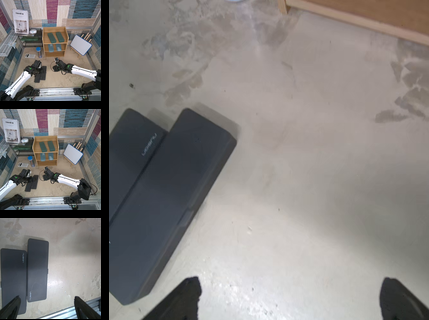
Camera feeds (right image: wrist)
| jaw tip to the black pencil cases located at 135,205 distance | 22 cm |
